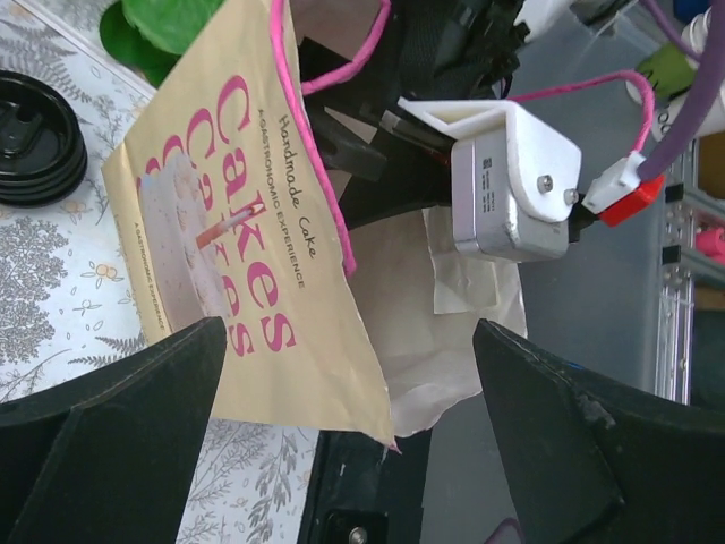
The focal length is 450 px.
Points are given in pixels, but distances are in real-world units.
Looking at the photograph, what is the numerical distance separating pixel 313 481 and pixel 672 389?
1.918 feet

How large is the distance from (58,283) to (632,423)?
0.42m

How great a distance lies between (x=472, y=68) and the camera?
19.1cm

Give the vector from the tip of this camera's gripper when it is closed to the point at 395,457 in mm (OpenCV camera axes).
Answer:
(47, 177, 327)

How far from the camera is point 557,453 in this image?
0.09m

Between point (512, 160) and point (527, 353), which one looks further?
point (512, 160)

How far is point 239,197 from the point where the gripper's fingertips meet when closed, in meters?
0.08

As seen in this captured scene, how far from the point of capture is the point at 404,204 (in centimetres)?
25.7

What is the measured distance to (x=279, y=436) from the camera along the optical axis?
0.43 meters

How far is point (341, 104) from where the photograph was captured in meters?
0.20

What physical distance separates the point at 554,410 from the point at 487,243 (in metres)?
0.07

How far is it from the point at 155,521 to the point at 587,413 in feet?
0.31

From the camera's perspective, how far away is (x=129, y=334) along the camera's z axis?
38.9 centimetres

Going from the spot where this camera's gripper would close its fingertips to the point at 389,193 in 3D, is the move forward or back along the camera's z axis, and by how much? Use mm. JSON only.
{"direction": "forward", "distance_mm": 117}

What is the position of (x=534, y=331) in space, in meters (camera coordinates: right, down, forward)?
(0.235, 0.072, 0.578)

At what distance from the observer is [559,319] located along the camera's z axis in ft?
1.96

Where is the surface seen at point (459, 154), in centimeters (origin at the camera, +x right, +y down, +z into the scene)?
(3.7, -4.2, 15.4)

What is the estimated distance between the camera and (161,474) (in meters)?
0.10

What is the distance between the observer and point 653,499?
0.06 m

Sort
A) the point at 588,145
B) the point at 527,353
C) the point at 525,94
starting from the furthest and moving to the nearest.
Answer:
the point at 588,145, the point at 525,94, the point at 527,353

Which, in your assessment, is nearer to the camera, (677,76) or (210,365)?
(210,365)

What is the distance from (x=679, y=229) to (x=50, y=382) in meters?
0.89

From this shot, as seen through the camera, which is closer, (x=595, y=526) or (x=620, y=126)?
(x=595, y=526)

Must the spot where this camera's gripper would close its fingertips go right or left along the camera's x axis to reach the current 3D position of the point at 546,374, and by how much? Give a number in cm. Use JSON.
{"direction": "right", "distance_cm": 4.3}

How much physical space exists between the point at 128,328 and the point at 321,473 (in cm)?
23.2

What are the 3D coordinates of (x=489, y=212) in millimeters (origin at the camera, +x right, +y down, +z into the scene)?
(44, -21, 144)

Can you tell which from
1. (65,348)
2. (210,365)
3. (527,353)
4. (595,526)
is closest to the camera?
(595,526)
